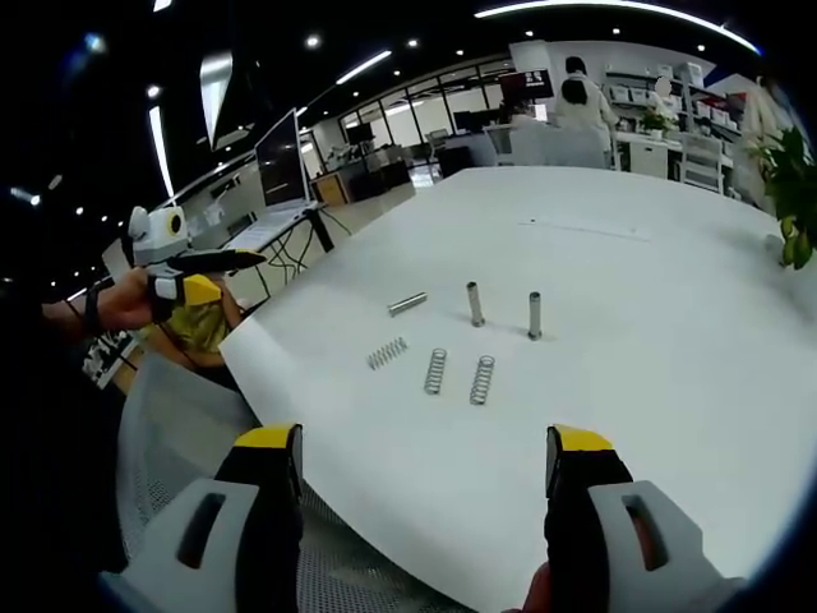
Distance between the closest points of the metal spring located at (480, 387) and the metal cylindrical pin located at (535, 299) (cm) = 5.1
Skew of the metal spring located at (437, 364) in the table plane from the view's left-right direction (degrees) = 75
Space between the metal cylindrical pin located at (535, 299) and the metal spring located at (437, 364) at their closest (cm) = 9.8
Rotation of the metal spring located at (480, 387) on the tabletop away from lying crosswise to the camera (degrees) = 67
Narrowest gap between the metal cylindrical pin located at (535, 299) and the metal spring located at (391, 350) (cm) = 14.9
